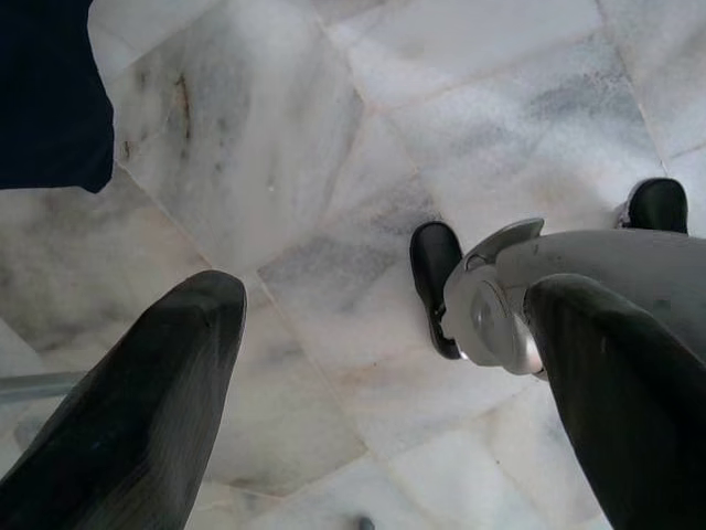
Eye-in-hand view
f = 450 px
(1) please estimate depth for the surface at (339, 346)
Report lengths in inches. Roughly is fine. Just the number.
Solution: 26
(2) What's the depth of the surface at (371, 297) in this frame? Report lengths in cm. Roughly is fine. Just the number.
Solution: 65
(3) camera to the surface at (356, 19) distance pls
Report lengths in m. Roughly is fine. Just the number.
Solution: 0.58
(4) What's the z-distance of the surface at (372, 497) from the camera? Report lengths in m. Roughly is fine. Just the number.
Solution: 0.70
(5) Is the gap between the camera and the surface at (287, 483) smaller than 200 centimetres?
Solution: yes
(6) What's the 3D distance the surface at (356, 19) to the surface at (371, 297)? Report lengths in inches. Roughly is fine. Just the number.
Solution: 15
